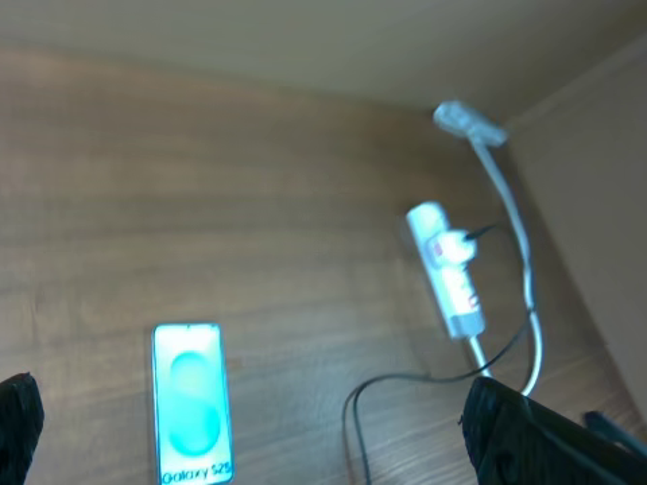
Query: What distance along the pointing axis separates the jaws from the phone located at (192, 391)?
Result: 0.236 m
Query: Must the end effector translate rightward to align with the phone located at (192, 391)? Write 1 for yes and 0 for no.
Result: 0
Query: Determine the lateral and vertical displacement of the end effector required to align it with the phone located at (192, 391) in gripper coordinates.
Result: left by 0.063 m, down by 0.232 m
